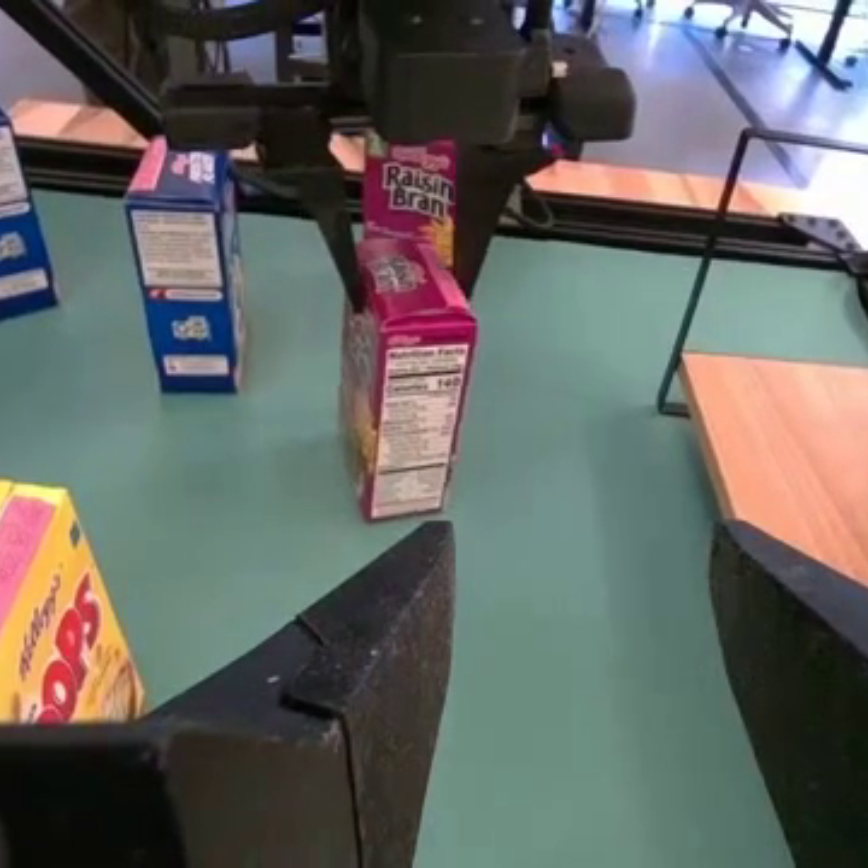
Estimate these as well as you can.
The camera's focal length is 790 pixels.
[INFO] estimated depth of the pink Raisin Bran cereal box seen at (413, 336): 32.6 cm
